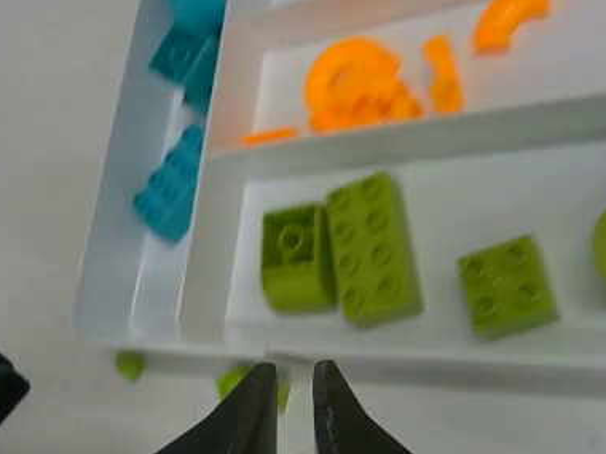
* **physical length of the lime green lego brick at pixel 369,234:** 2.5 in
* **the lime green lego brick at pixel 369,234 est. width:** 1.4 in
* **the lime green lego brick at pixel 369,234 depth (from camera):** 10.9 in
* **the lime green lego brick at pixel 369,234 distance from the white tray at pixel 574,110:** 3.8 in
